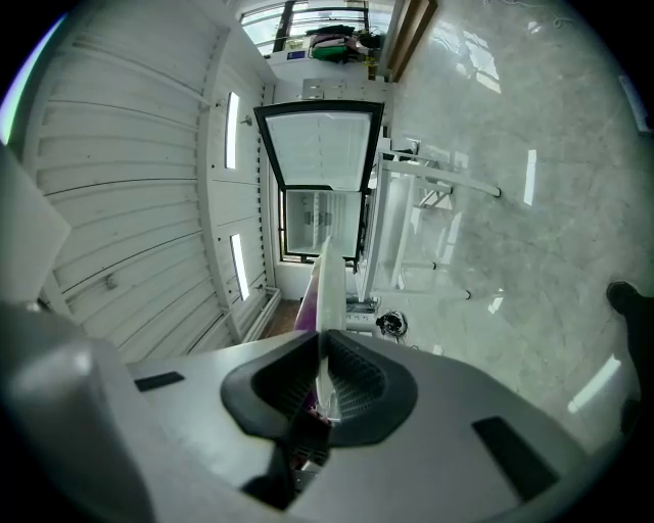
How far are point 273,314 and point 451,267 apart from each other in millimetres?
4051

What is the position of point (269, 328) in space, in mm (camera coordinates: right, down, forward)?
(-1429, 1760, 3542)

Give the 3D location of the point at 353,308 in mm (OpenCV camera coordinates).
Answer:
(592, 1125, 3294)

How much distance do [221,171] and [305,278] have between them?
3210 mm

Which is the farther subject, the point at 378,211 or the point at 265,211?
the point at 265,211

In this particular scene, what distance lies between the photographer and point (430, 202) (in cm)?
135.7

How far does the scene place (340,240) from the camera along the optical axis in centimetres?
110.4

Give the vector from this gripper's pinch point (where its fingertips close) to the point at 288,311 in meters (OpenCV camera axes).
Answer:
(-1.026, 1.398, 3.941)

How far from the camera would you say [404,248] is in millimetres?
840

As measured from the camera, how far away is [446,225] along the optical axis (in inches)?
44.72

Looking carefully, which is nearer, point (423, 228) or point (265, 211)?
point (423, 228)

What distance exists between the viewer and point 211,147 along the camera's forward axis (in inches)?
60.89

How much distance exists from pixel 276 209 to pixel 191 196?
7.469 ft

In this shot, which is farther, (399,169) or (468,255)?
(468,255)

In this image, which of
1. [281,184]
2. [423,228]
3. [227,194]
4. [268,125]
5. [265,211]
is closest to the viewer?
[268,125]

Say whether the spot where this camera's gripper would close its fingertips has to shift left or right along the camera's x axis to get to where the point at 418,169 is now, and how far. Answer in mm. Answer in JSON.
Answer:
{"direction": "right", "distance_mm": 453}

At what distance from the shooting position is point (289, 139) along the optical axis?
0.52 m

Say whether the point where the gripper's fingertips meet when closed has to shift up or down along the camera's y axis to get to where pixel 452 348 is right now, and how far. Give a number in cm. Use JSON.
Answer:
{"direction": "down", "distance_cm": 63.9}

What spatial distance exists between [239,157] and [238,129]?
1.839ft

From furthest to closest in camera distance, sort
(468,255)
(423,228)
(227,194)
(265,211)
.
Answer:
(265,211) > (227,194) > (423,228) > (468,255)

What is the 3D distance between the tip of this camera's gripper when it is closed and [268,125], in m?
0.70

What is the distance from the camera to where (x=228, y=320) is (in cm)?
252.1

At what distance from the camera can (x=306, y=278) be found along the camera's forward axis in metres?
4.29

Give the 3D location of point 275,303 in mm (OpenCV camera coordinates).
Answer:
(-1409, 1264, 4060)

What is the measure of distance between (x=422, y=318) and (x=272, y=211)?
12.489 ft

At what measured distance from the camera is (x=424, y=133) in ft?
4.40

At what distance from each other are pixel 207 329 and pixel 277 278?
2.44 meters
